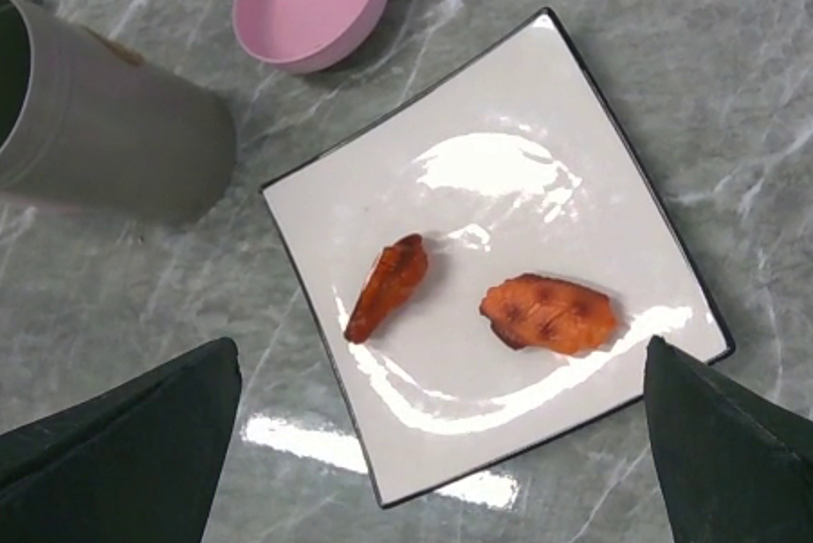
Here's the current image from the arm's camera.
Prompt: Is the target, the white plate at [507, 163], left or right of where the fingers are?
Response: right

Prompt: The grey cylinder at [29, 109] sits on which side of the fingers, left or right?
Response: left

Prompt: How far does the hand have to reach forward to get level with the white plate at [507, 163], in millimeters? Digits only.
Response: 227

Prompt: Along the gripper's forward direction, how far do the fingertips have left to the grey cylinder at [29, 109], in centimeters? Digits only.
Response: 20.3

